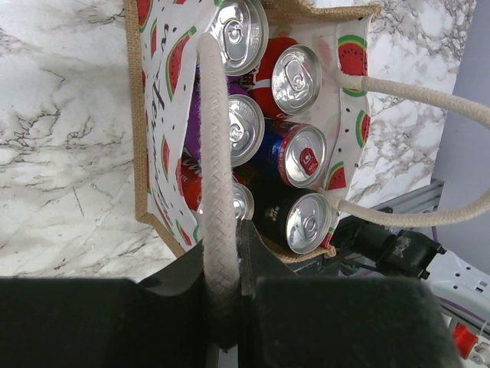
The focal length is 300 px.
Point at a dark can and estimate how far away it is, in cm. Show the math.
Position in the image: (292, 153)
Endpoints: (282, 180), (303, 124)
Size in the image = √((303 - 282)² + (180 - 124)²) = 60 px
Real size ≈ 4.7 cm
Distance = focal length · real size / size in the image = 300 · 4.7 / 60 = 23.5 cm
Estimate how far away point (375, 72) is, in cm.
46.2
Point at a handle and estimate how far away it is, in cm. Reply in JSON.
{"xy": [473, 110], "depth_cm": 18.7}
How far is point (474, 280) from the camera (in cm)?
40.6
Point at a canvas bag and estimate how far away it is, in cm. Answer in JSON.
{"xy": [339, 113], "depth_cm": 26.9}
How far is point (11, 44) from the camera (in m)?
0.223
